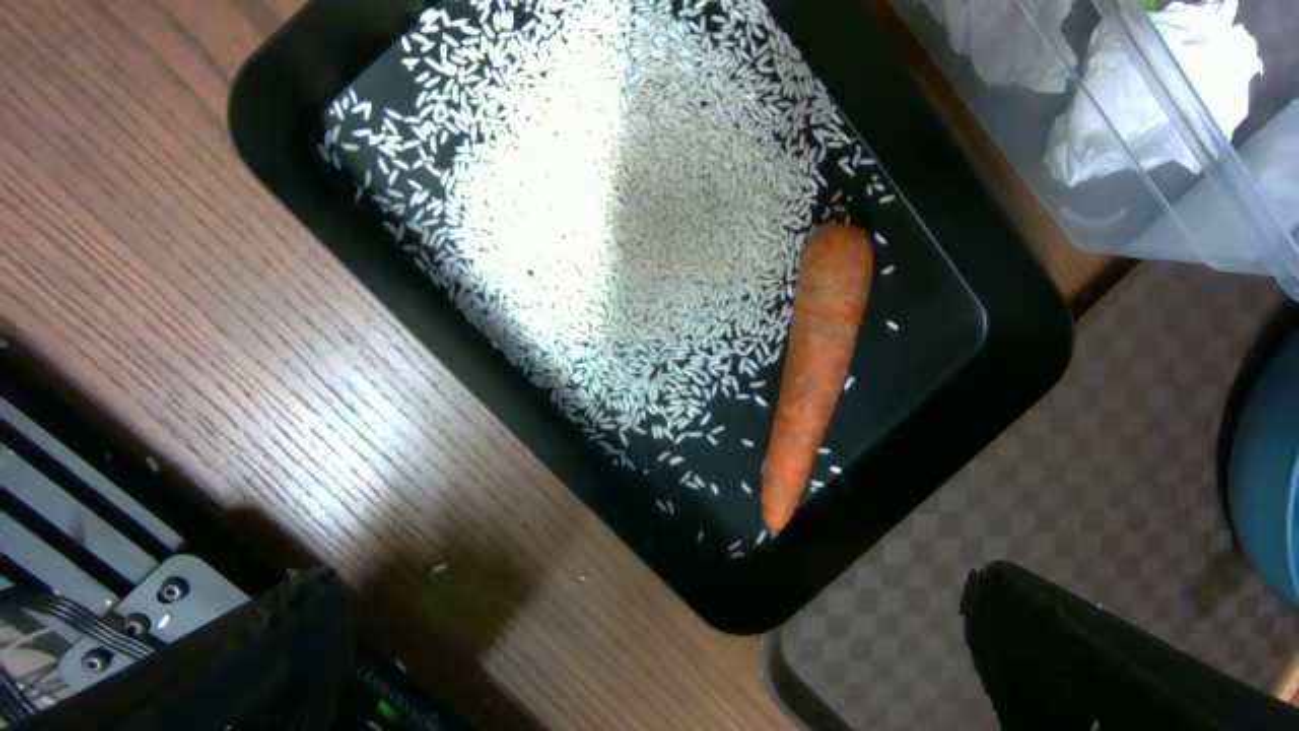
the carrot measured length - 12.7 cm
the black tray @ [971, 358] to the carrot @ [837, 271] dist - 8.9 cm
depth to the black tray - 29.1 cm
